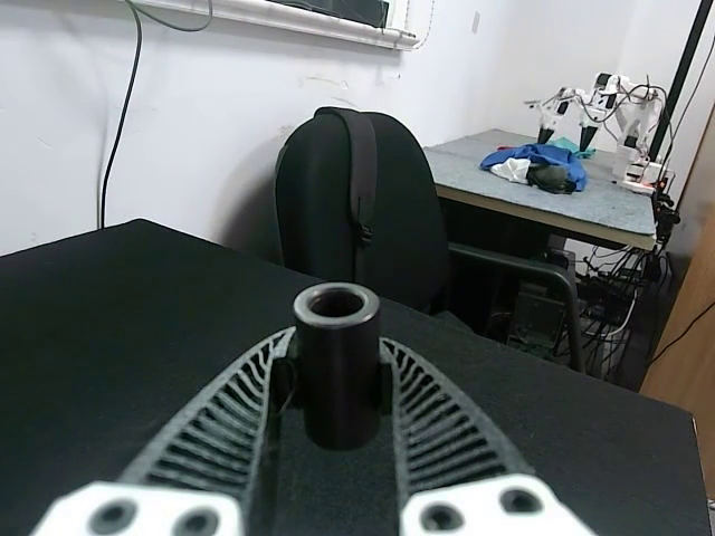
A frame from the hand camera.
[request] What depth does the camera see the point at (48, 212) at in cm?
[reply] The camera is separated from the point at (48, 212) by 54.0 cm.
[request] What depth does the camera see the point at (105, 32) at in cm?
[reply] The camera is separated from the point at (105, 32) by 54.8 cm.
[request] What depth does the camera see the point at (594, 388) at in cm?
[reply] The camera is separated from the point at (594, 388) by 39.4 cm.
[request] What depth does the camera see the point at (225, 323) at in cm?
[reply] The camera is separated from the point at (225, 323) by 41.7 cm.
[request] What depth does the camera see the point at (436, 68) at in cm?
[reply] The camera is separated from the point at (436, 68) by 133.6 cm.
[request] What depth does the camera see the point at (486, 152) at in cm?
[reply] The camera is separated from the point at (486, 152) by 143.4 cm.
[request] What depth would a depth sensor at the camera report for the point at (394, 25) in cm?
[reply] The camera sees the point at (394, 25) at a depth of 108.7 cm.
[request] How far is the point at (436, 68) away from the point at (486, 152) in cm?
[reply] In the real scene, the point at (436, 68) and the point at (486, 152) are separated by 27.1 cm, point to point.
